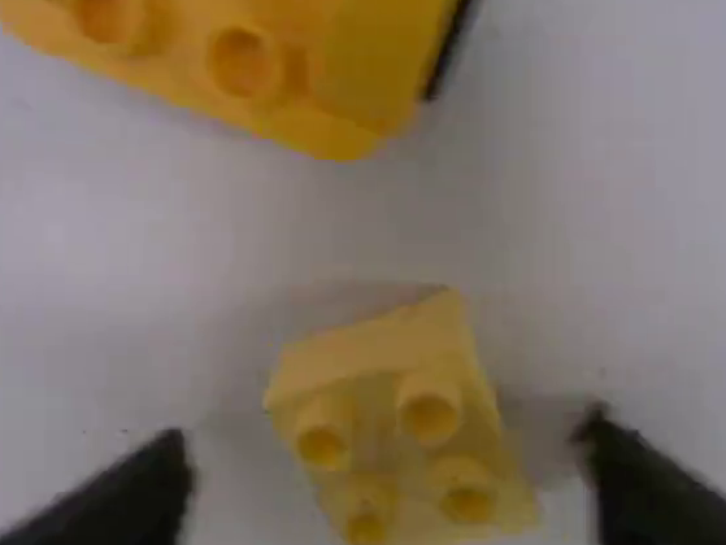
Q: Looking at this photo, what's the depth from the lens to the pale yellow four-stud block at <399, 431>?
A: 2.9 in or so.
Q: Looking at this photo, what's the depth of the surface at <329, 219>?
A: 3.3 in or so.
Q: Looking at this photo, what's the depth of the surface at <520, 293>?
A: 3.4 in or so.
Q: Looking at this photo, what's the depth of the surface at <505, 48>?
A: 2.8 in or so.
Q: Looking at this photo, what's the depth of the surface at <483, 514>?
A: 3.0 in or so.
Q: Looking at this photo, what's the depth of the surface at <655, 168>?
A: 3.0 in or so.
